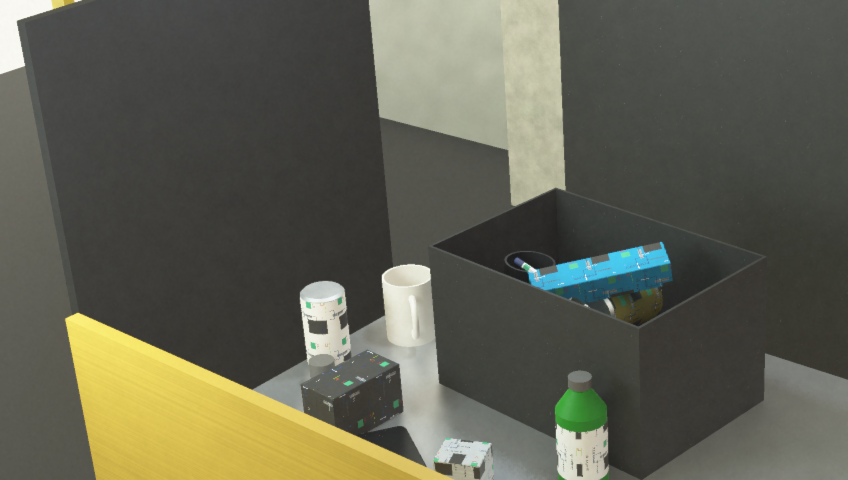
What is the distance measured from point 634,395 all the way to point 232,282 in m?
0.808

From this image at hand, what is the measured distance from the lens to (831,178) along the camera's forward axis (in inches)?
93.52

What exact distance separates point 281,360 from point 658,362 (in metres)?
0.869

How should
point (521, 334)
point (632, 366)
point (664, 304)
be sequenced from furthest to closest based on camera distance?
point (664, 304) > point (521, 334) > point (632, 366)

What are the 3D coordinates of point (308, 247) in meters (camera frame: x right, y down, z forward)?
(-0.194, 0.013, 2.614)

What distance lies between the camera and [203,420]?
1.862 meters

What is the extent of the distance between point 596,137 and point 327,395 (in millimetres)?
816

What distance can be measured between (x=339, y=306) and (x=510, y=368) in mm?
296

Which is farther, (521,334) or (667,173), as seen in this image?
(667,173)

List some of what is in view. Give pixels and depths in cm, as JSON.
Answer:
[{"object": "box", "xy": [355, 393], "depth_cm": 210.7}]

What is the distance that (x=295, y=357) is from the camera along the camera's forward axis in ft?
8.708

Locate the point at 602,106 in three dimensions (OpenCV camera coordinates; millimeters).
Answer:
(303, -226, 2635)

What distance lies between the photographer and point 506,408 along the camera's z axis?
2152 mm

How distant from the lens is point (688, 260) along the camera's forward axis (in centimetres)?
215.6

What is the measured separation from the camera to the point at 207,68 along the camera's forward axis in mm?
2358

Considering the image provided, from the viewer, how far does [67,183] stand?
2216mm

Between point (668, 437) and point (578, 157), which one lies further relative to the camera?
point (578, 157)

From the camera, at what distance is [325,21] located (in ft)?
8.265
